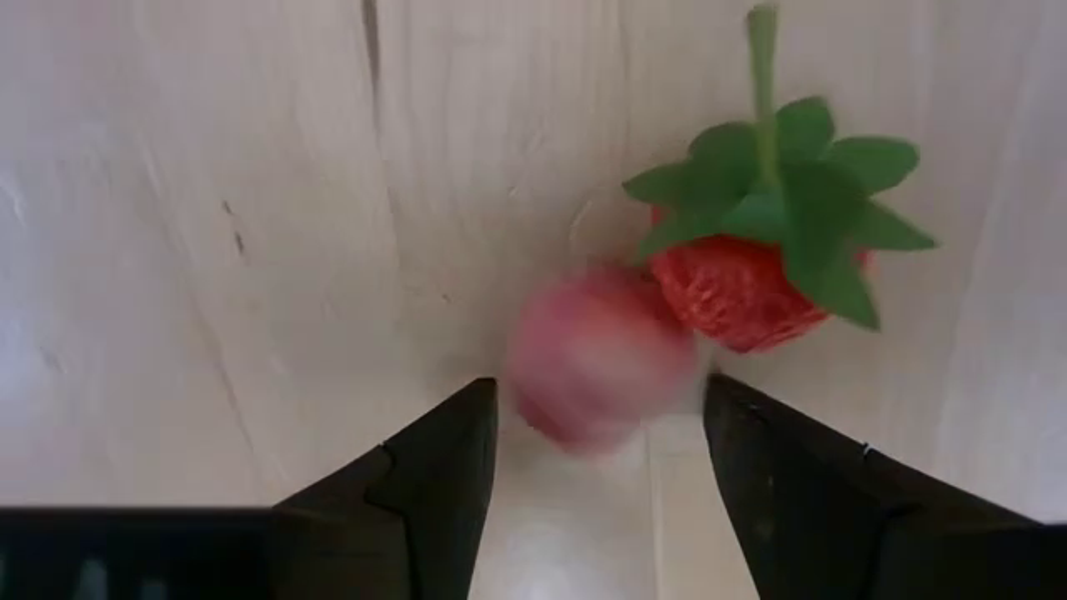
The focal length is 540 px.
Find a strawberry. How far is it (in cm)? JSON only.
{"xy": [746, 265], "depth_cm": 7.4}
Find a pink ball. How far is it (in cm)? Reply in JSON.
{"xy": [596, 360], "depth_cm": 9.0}
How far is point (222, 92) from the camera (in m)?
0.10
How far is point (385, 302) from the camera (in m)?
0.11
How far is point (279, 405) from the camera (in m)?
0.12
